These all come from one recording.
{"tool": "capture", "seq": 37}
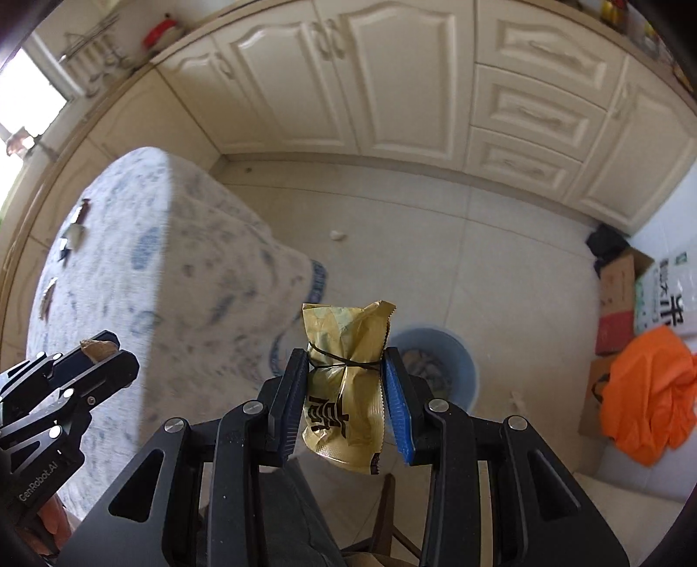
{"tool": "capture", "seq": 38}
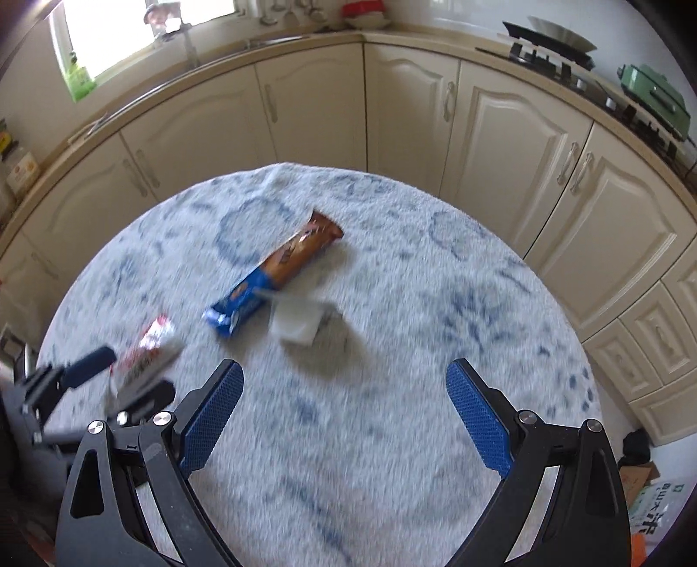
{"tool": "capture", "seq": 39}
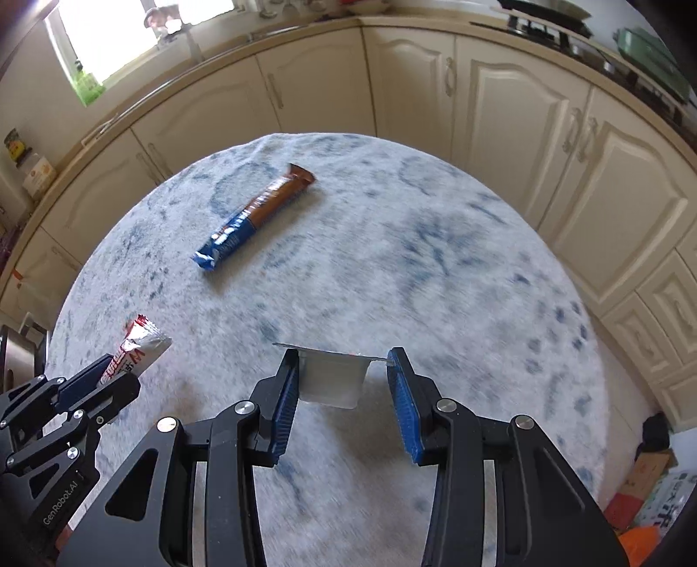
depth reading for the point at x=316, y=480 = 4.1 inches
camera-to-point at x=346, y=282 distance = 6.1 inches
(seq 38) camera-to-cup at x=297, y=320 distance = 6.3 inches
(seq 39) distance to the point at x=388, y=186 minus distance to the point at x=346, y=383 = 3.0 inches
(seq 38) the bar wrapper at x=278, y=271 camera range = 6.7 inches
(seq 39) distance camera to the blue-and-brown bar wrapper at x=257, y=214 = 7.3 inches
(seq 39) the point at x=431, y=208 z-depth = 6.8 inches
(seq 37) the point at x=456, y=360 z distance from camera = 22.8 inches
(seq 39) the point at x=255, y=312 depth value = 6.1 inches
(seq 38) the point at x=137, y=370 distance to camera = 5.7 inches
